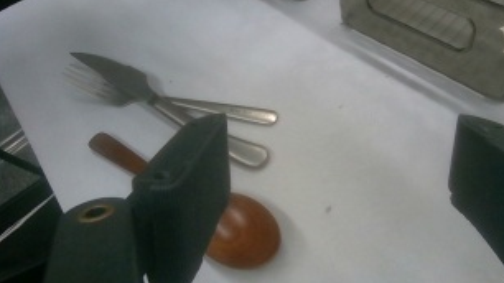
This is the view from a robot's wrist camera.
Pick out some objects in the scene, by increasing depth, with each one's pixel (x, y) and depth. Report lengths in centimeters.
brown wooden spoon: [246, 236]; 19.9 cm
silver fork: [252, 155]; 25.2 cm
silver table knife: [134, 83]; 30.4 cm
silver fork: [83, 78]; 31.4 cm

